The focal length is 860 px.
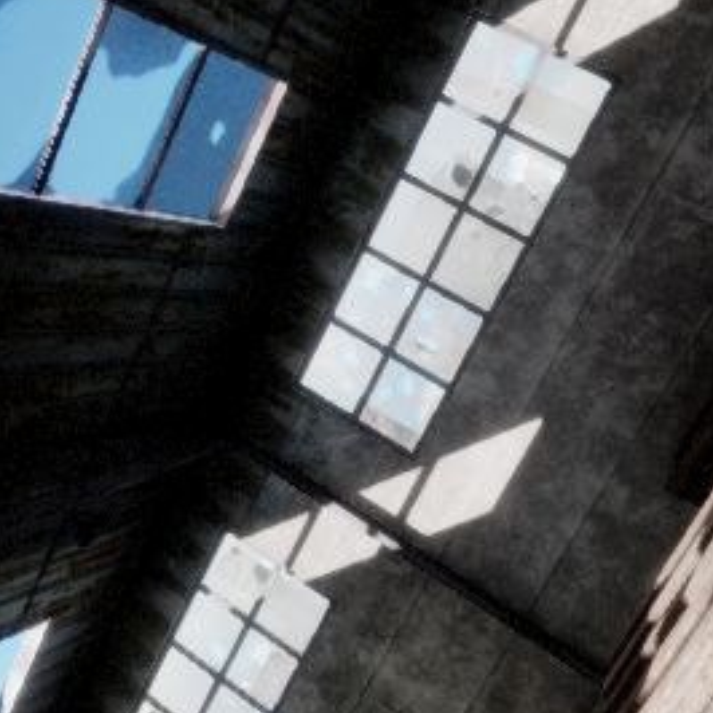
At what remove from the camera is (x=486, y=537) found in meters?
11.5

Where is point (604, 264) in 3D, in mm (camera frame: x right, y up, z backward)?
(3100, 1157, -10572)

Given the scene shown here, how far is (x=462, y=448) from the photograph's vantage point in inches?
451

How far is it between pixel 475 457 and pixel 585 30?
5.54 metres

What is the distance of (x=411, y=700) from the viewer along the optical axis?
12.1m

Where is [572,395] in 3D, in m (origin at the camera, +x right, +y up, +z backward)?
(2.77, -0.49, -10.88)

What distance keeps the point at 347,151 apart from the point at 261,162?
1498mm

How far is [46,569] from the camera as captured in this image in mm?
11508

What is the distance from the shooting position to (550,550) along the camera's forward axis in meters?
11.2

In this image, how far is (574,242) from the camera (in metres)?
10.7

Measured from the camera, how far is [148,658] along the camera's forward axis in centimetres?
1361

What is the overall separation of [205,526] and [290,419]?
2.24 meters

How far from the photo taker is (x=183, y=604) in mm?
13357

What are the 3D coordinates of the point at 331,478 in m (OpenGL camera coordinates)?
(-0.34, -1.72, -12.18)

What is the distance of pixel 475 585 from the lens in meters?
11.6
